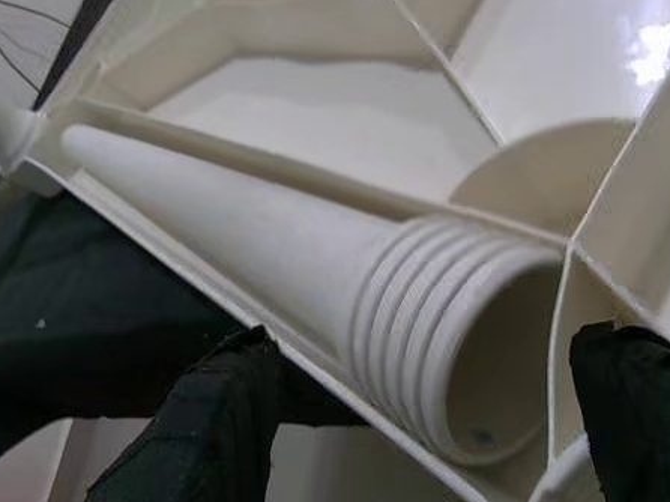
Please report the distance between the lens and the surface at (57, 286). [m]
0.349 m
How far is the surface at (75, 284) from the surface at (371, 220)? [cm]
23.4 cm
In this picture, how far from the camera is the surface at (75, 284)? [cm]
33.2 cm
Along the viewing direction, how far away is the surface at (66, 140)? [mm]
333 mm
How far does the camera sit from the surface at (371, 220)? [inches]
5.9 in
